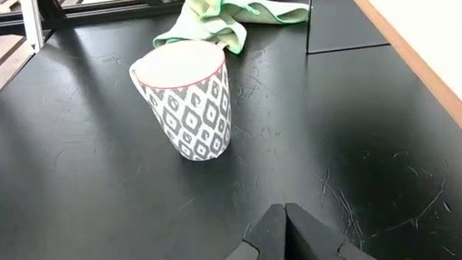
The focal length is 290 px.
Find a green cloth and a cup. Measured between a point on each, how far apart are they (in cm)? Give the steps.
Green cloth: pixel (211, 17), depth ≈ 50.3 cm
Cup: pixel (178, 76), depth ≈ 26.0 cm
Difference in the image plane ≈ 17.5 cm
Depth difference = 50.3 − 26.0 = 24.3 cm
Total distance = √(difference in the image plane² + depth difference²) = √(17.5² + 24.3²) = 29.9 cm
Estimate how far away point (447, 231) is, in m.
0.246
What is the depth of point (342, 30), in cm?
50.6
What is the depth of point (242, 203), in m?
0.286
